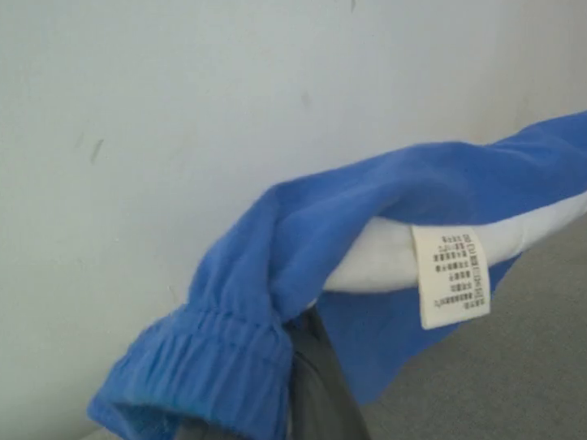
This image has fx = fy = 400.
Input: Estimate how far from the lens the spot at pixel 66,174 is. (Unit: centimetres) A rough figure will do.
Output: 22cm
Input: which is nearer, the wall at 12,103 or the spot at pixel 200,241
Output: the wall at 12,103
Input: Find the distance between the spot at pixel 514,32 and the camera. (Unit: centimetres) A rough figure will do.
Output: 37cm
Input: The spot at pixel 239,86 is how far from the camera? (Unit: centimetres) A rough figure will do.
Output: 25cm
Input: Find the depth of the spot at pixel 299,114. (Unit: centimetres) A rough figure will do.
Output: 29cm
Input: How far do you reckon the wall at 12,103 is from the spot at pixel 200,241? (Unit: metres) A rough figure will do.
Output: 0.15m
